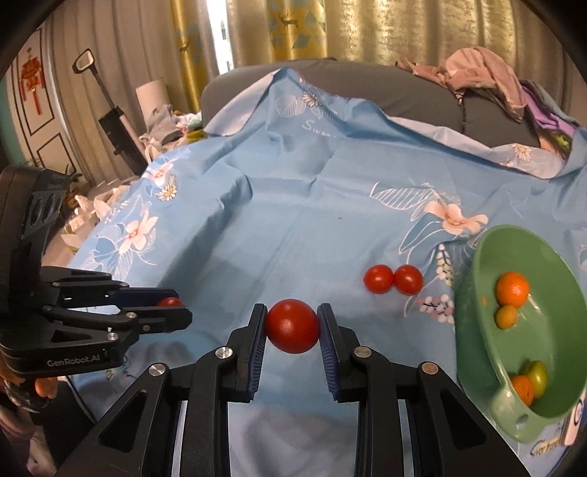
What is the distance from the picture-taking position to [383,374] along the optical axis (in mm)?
64

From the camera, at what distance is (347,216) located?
11.58 inches

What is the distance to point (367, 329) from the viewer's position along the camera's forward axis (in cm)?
19.0

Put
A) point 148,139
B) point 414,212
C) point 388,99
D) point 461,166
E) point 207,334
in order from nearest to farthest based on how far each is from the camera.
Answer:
1. point 207,334
2. point 414,212
3. point 461,166
4. point 388,99
5. point 148,139

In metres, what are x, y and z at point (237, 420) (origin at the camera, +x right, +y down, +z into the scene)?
(-0.040, 0.125, 0.131)

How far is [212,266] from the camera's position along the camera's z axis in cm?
25.7

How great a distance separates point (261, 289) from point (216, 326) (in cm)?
6.1

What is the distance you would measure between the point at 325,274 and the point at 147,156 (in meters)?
0.73

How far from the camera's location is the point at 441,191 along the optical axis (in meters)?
0.31

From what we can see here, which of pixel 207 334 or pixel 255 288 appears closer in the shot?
pixel 207 334

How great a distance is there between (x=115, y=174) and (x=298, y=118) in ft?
6.09

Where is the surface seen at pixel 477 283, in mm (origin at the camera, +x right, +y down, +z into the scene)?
(132, 22, 121)

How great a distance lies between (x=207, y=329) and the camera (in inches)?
8.02

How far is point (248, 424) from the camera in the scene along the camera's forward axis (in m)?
0.13

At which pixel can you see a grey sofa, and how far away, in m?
[385,87], 0.415 m

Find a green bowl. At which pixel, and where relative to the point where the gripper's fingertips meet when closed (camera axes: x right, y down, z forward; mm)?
[477, 330], offset (127, 18, -19)

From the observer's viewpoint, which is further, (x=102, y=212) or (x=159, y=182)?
(x=102, y=212)

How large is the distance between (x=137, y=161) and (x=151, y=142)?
722mm

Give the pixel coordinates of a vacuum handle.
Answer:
[113,117]

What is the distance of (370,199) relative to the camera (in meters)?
0.29
